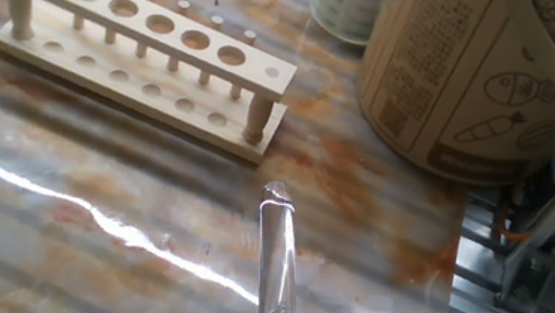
1. Would you say point [234, 174] or point [2, 264] is farther from the camera?
Point [234, 174]
2. point [500, 207] vs point [114, 14], which is further away
Point [500, 207]
3. What distance is point [172, 95] from the camera at? Roughly is fine.
56 centimetres
4. What's the z-distance of point [57, 140] from the camera? Roughly is fine.
51 centimetres
5. How much distance lies between point [500, 207] and point [2, 264], point to point? Roughly is fine.
40 centimetres
6. Camera-to-point [340, 147] range? Roughly is fine.
58 centimetres
